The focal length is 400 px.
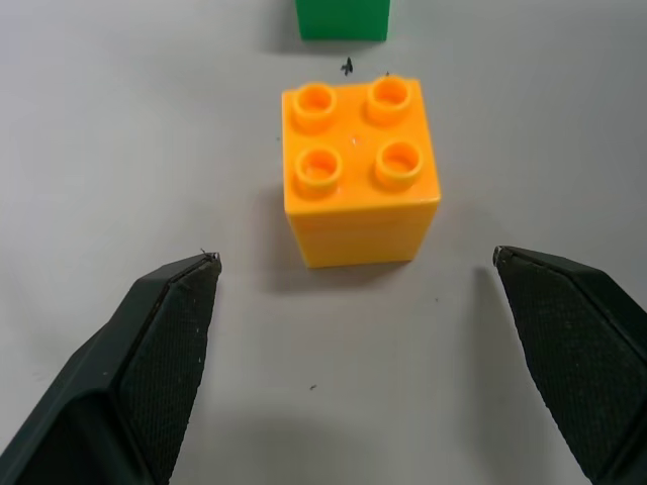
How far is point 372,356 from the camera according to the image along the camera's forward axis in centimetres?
10.7

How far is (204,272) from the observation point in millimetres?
91

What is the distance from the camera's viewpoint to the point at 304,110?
90 millimetres

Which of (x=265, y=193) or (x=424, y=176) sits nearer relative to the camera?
(x=424, y=176)

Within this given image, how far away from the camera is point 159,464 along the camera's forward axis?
2.52 inches

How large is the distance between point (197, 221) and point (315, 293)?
0.144 ft

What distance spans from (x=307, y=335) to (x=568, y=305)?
63 mm

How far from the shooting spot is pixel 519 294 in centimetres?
9.0

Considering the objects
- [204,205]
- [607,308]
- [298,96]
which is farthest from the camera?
[204,205]

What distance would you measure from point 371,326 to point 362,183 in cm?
4.4

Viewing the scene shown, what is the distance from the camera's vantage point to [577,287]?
70 millimetres

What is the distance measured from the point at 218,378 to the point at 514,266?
0.261 feet

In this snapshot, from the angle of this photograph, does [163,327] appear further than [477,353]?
No

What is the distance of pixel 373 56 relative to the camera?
145mm

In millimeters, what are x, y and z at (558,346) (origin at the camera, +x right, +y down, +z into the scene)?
(44, 20, 75)

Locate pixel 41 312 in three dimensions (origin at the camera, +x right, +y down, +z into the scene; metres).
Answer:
(-0.083, 0.021, 0.117)

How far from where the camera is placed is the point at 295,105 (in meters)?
0.09

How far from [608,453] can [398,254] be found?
59 mm

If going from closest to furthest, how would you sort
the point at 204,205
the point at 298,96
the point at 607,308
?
the point at 607,308 < the point at 298,96 < the point at 204,205

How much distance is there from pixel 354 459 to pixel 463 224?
0.233 ft

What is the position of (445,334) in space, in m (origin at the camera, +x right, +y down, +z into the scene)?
(0.033, 0.025, 0.108)

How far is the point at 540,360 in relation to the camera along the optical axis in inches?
3.21
